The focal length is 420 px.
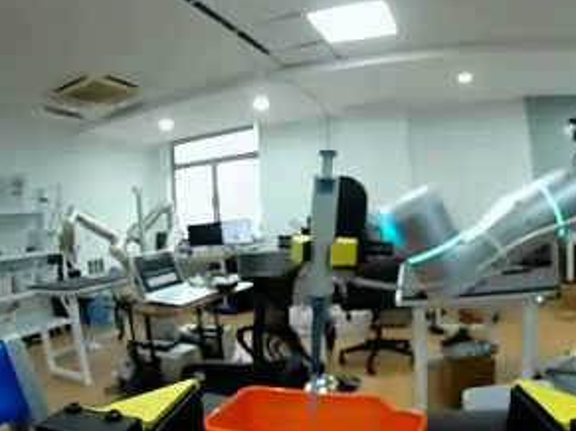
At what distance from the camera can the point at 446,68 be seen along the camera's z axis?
12.547ft

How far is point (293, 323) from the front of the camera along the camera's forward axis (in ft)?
12.302

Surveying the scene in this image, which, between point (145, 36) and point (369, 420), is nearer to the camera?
point (369, 420)

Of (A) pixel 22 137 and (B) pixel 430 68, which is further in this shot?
(A) pixel 22 137

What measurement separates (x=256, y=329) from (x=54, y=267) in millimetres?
4083

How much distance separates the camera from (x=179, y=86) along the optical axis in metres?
4.263

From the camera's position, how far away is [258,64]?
3899 millimetres

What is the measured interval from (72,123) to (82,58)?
1984 mm

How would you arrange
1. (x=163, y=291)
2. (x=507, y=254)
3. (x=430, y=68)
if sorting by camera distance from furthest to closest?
(x=430, y=68), (x=163, y=291), (x=507, y=254)

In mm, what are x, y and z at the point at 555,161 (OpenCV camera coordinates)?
(3316, -728, 4484)

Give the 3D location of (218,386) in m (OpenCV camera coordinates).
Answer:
(-0.264, 0.608, 1.414)

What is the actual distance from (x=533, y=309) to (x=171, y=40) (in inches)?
123.75

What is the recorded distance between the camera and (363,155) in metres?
5.295

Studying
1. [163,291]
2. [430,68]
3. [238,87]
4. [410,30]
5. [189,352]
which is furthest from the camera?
[238,87]

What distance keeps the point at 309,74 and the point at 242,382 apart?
3233 millimetres

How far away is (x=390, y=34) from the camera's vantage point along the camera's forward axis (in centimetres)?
321.1

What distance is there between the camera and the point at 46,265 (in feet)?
14.478

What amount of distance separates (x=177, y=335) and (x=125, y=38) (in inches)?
91.42

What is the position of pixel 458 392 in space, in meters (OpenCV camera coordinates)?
(0.920, 0.988, 2.043)

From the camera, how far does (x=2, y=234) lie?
3.959 meters

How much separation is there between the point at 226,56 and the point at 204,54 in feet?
0.700

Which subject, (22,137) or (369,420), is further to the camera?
(22,137)

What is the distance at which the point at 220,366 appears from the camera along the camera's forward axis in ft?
4.604
